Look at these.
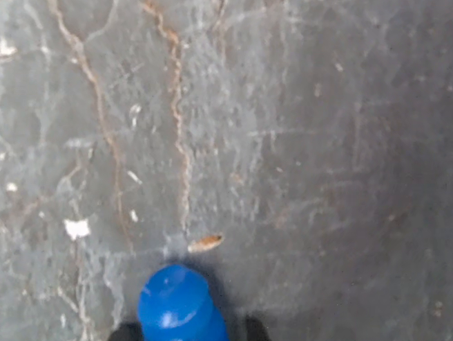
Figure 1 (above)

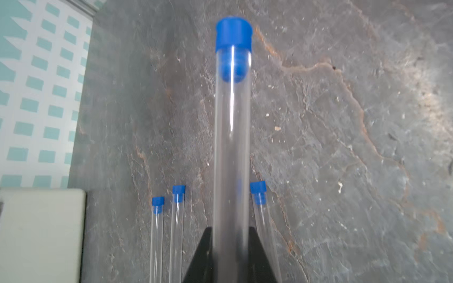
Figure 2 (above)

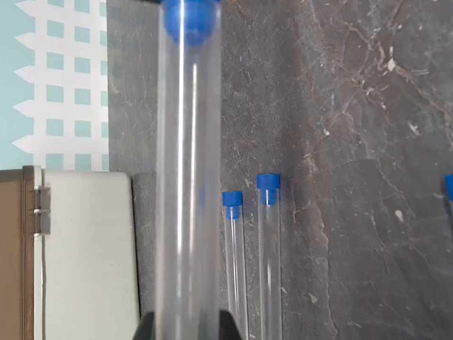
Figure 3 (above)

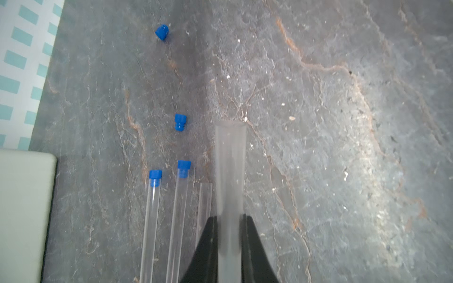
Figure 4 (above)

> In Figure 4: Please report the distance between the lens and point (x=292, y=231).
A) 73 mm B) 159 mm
B)
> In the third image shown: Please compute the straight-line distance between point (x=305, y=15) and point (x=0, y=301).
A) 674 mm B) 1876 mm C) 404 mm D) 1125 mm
C)
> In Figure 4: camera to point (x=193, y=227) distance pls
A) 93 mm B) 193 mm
B)
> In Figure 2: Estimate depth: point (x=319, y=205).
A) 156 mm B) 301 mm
A)
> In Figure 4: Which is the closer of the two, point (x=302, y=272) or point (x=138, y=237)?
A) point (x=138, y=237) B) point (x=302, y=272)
B)
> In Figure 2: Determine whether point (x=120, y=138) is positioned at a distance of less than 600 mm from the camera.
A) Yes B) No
A)
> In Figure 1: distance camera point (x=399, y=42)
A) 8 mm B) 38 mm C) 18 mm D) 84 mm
D)
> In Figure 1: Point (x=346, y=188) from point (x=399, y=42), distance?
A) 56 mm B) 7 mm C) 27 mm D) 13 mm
C)
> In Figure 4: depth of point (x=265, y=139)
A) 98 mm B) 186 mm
B)
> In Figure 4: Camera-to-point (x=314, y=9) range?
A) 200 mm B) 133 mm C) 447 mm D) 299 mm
A)
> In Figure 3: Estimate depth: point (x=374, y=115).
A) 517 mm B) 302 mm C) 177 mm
C)
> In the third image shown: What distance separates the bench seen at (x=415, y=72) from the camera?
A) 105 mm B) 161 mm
B)
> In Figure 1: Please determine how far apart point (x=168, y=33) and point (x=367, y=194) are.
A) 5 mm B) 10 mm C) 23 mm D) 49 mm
D)
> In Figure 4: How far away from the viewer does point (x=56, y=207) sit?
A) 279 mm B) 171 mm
A)
